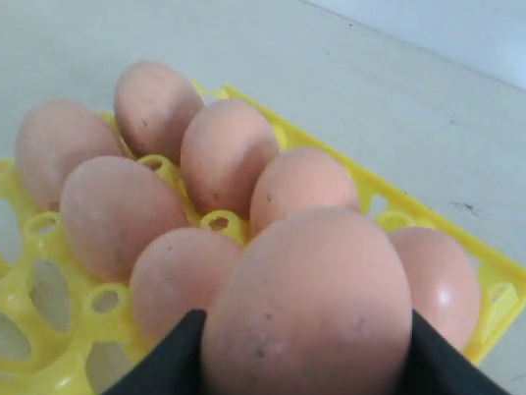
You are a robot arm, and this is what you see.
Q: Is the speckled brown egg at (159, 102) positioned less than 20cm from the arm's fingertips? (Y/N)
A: Y
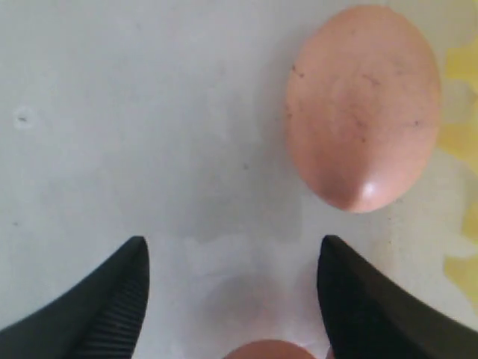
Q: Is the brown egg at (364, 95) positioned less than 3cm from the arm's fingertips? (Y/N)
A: N
